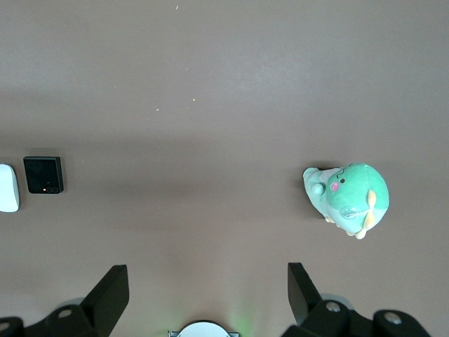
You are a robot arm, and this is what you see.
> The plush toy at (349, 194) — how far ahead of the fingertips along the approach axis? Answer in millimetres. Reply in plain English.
The forward offset of the plush toy at (349, 194) from the gripper's fingertips along the gripper's pointing direction is 289 mm.
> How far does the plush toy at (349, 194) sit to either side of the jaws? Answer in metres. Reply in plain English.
The lateral move that lines the hand up with the plush toy at (349, 194) is 0.221 m right.
